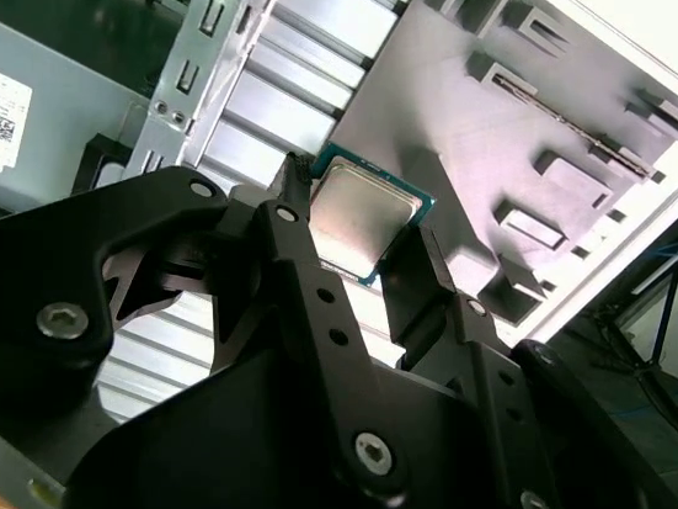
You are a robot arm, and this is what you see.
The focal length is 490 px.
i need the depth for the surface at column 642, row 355 144.0 centimeters.
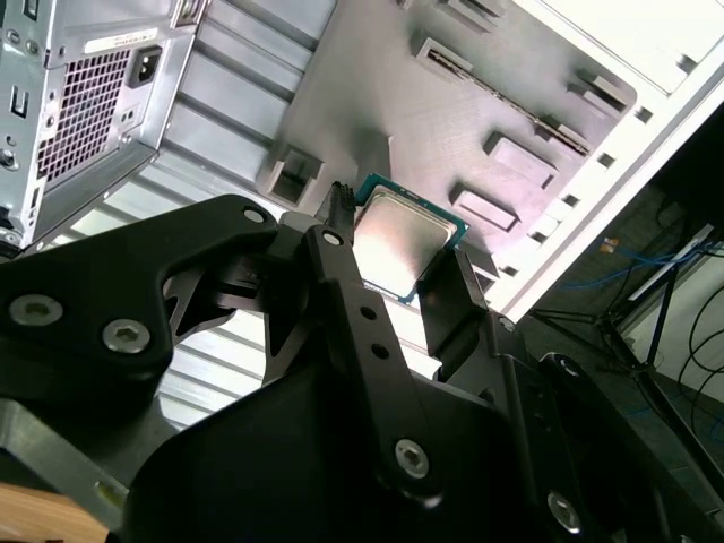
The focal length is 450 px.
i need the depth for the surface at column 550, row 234 39.0 centimeters.
